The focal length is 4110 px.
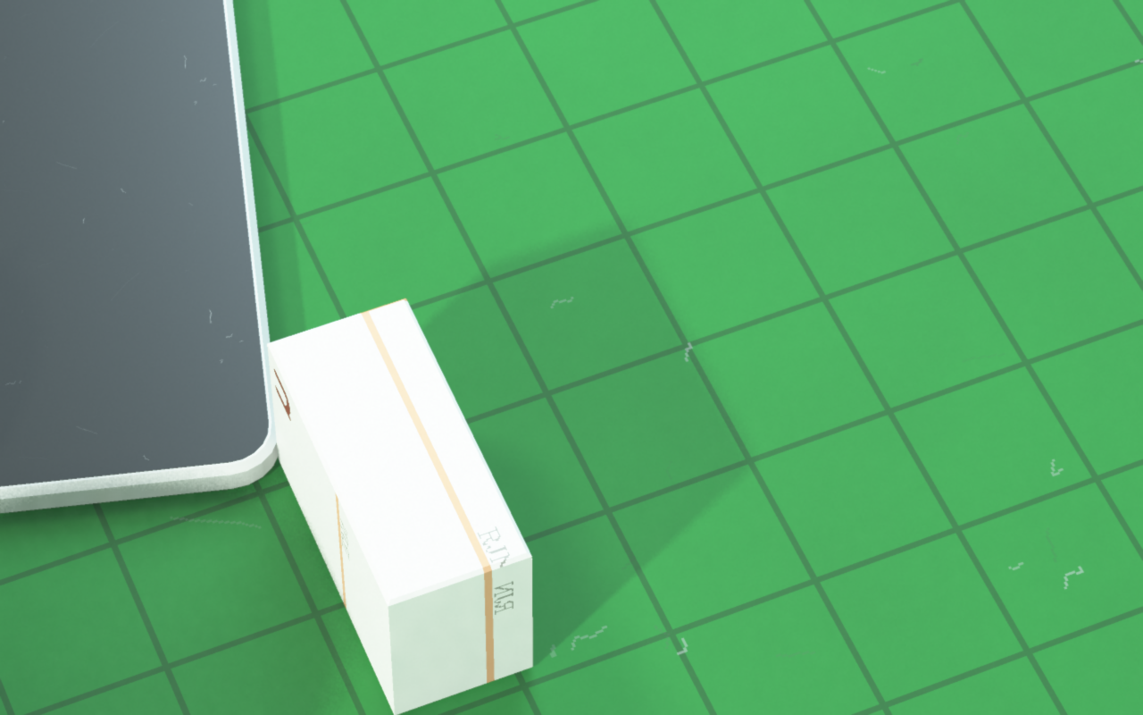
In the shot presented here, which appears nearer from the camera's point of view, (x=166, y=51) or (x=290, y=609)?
(x=290, y=609)

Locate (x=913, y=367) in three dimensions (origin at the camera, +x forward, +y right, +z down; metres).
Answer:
(0.864, 0.072, 0.002)

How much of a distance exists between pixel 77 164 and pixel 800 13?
166mm

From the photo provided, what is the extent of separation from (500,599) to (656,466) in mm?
67

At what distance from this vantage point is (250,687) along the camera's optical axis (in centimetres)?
81.7

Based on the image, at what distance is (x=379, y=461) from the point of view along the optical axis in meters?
0.799

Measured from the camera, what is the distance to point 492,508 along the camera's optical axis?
793mm

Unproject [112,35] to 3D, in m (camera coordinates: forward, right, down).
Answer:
(0.906, -0.101, -0.071)

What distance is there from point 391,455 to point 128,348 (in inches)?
3.27

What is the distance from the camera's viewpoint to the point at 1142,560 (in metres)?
0.836

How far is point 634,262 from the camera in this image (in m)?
0.880

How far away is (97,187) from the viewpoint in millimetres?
881

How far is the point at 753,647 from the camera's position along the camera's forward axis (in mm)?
823

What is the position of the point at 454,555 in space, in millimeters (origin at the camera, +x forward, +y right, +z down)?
(786, -22, 38)

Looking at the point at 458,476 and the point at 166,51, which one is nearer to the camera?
the point at 458,476

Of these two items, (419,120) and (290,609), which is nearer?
(290,609)

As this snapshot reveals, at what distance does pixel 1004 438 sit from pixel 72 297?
19.7 cm

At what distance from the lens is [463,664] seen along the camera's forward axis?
80.8 cm

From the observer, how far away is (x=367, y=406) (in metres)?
0.807

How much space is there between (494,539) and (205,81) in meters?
0.159

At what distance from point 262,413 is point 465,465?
0.214 ft
